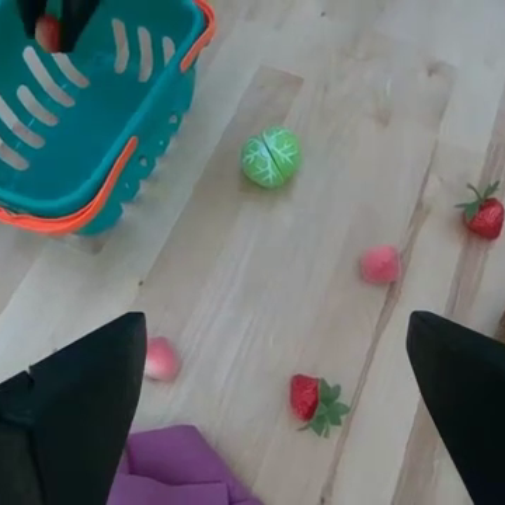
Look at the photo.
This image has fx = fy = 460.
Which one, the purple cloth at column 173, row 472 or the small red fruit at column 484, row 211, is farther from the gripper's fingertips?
the small red fruit
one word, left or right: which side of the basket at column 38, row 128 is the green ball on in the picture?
right
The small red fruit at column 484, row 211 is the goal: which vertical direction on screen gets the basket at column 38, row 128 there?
down
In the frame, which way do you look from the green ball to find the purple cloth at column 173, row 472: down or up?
down
